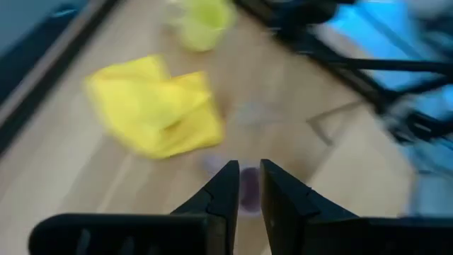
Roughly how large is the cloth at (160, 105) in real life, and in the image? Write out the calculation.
Actual size ≈ 20.0 cm
Opposite edges: (102, 121), (210, 92)
Size in the image = √((210 − 102)² + (121 − 92)²) = 112 px
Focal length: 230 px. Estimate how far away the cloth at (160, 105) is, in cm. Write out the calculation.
Depth = focal length × actual size / size in the image = 230 × 20.0 / 112 = 41.1 cm
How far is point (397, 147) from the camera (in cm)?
46.8
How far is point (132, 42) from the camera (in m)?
0.442
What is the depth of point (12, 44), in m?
0.358
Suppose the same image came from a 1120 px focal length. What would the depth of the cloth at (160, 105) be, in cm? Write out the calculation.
Depth = focal length × actual size / size in the image = 1120 × 20.0 / 112 = 200.0 cm
